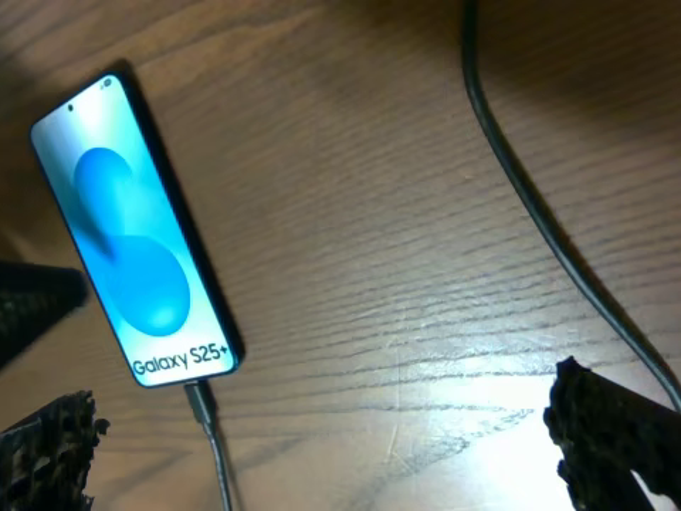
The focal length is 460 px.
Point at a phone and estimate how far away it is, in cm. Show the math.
Position in the image: (97, 141)
Opposite edges: (77, 94), (195, 378)
Size in the image = √((195 − 77)² + (378 − 94)²) = 308 px
Physical size ≈ 15.5 cm
Depth = focal length × physical size ÷ size in the image = 460 × 15.5 ÷ 308 = 23.1 cm
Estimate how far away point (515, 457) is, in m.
0.196
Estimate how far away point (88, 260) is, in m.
0.249
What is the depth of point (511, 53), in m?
0.159
